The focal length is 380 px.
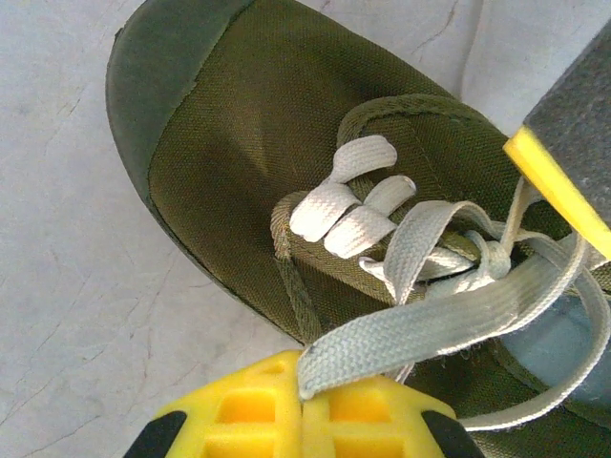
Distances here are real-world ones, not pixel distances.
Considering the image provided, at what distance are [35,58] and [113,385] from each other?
0.159 meters

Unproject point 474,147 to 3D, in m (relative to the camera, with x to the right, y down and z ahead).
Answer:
(0.051, -0.024, 0.109)

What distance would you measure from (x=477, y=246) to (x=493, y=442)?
75 millimetres

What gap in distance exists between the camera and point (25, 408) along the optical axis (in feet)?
0.557

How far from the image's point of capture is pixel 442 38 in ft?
0.525

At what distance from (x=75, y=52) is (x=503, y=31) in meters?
0.194

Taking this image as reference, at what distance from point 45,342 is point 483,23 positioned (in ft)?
0.790

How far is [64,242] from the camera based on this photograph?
172mm

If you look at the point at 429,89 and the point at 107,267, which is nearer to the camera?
the point at 429,89

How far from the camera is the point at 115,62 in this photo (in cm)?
13.5

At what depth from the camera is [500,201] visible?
0.105 metres

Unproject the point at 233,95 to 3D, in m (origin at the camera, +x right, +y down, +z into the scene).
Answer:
(-0.023, -0.046, 0.128)

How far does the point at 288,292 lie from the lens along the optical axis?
0.129 metres

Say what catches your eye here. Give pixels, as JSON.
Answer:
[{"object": "lace", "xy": [430, 329]}]

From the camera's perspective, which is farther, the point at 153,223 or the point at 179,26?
the point at 153,223

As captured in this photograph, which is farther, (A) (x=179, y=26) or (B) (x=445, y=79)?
(B) (x=445, y=79)

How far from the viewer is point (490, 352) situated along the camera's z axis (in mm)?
124

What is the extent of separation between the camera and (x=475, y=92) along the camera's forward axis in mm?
157
